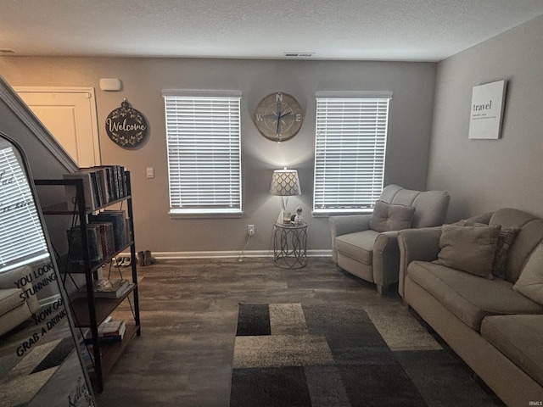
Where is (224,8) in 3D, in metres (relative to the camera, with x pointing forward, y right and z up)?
(2.37, -0.35, 1.43)

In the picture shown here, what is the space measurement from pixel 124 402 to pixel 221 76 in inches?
132

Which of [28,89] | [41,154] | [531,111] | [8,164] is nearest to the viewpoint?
[8,164]

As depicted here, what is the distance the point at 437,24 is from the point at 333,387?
2890 mm

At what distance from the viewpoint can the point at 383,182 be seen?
4.24 m

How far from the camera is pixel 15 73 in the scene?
3.72m

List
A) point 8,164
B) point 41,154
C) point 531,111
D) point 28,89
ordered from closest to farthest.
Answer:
point 8,164 < point 41,154 < point 531,111 < point 28,89

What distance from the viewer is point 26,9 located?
2.35m

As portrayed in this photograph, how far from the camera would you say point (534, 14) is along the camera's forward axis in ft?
8.20

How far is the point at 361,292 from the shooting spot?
10.7ft

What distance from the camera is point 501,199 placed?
2965mm

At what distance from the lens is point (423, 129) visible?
4.12 meters

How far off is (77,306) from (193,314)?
102 cm

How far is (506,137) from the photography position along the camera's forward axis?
2.89m

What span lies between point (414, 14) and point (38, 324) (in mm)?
3142

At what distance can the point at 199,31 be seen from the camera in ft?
9.40

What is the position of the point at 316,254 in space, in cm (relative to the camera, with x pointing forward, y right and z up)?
(430, 60, -69)

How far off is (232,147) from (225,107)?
489mm

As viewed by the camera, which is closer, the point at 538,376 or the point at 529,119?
the point at 538,376

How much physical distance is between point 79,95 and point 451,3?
3.86 meters

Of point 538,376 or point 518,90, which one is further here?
point 518,90

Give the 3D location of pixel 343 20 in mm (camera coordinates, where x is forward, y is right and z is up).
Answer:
(2594, 578, 1475)

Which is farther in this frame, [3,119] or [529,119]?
[529,119]
